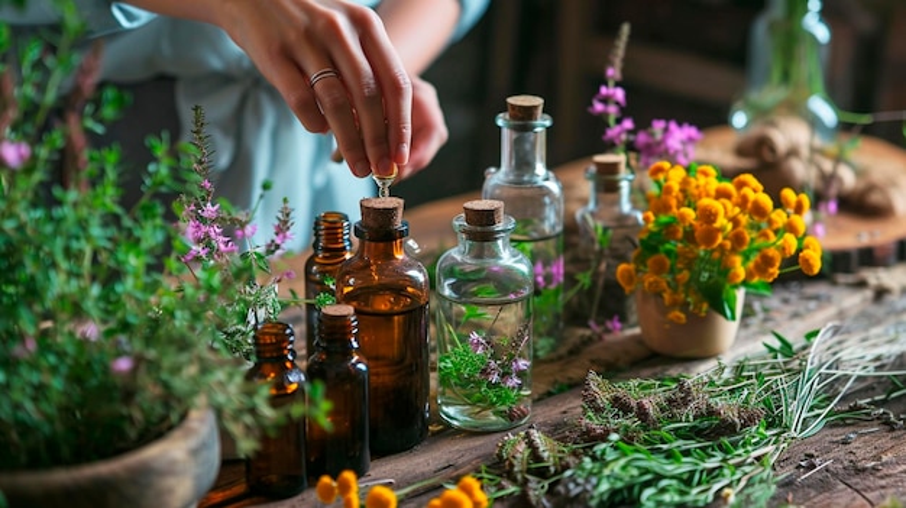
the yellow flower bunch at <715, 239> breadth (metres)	0.116
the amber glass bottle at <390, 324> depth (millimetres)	986
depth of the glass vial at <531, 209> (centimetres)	112.1
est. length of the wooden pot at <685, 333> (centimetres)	6.1
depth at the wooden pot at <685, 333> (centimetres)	110.9
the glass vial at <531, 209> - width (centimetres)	4.9
